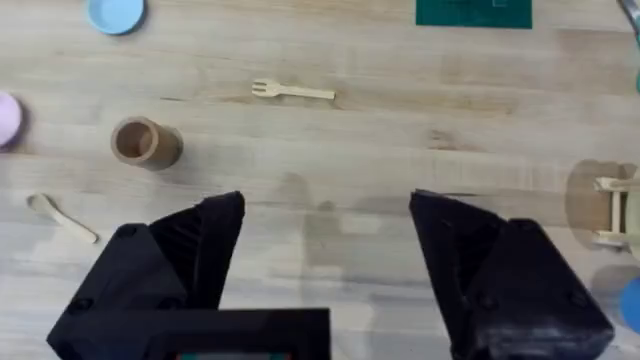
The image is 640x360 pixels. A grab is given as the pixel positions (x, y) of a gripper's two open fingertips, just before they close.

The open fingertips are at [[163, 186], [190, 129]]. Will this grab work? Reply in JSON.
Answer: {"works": false, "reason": "slips"}

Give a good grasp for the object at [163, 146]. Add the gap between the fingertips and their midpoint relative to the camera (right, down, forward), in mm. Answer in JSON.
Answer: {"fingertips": [[134, 174], [160, 117]], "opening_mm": 80, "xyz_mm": [-224, -37, 463]}

